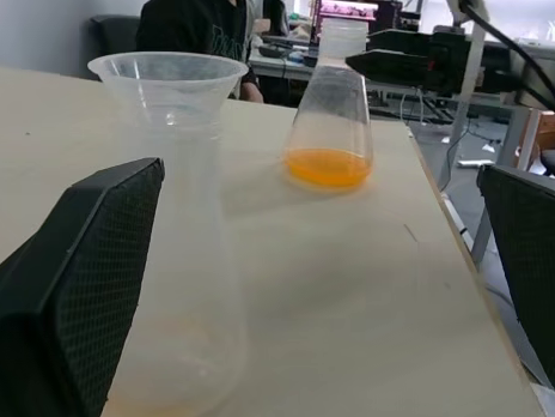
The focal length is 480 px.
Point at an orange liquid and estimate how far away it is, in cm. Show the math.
Pixel: (322, 167)
Edge pixels: (287, 167), (371, 167)
Apparent size = 371 - 287 = 84 px
Actual size ~ 8.0 cm
Depth = focal length * actual size / apparent size = 480 * 8.0 / 84 = 45.7 cm
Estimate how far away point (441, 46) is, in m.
0.367
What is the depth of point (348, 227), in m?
0.386
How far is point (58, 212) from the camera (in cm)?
7.1
